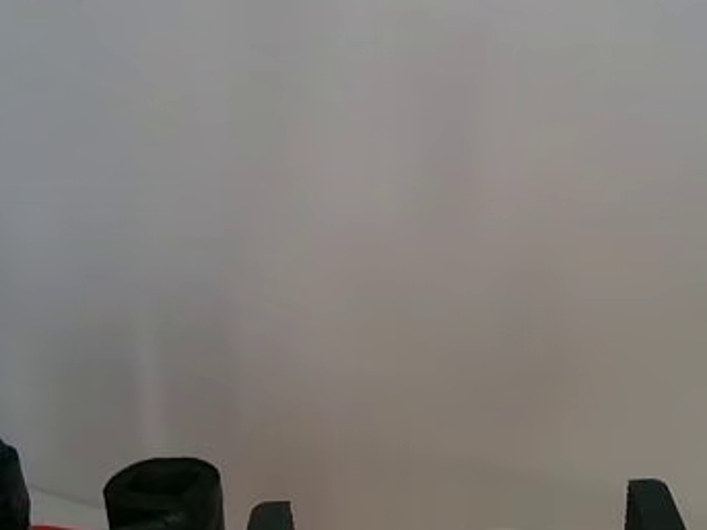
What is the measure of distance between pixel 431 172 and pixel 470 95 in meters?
0.04

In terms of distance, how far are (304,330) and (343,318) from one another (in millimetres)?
28

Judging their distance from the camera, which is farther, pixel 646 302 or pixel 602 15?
pixel 646 302

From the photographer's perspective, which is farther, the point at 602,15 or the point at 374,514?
the point at 374,514

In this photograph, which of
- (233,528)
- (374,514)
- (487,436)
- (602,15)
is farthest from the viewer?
(233,528)

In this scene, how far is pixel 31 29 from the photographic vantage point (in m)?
0.49

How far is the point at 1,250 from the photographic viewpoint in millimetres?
553

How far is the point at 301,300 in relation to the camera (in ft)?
1.57

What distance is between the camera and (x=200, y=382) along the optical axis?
527 millimetres

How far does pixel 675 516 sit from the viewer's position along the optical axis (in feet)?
0.47

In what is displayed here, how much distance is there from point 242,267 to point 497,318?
154 mm

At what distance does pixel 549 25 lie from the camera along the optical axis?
1.230 ft

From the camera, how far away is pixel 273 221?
1.536 feet

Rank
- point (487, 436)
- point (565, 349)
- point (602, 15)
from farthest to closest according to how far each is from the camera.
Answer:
point (487, 436)
point (565, 349)
point (602, 15)

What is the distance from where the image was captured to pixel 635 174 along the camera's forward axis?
381mm

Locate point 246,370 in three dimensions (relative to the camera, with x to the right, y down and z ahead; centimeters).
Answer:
(-6.5, 6.5, 51.0)

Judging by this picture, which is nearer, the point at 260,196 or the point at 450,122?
the point at 450,122

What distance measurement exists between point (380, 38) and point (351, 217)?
98 mm

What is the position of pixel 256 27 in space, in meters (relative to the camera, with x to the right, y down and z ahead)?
(-0.050, -0.125, 0.433)

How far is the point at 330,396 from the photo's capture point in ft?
1.62

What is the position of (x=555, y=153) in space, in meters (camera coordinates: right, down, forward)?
(0.100, -0.055, 0.394)

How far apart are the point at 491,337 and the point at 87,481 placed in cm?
32.5

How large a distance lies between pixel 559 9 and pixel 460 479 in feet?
0.89
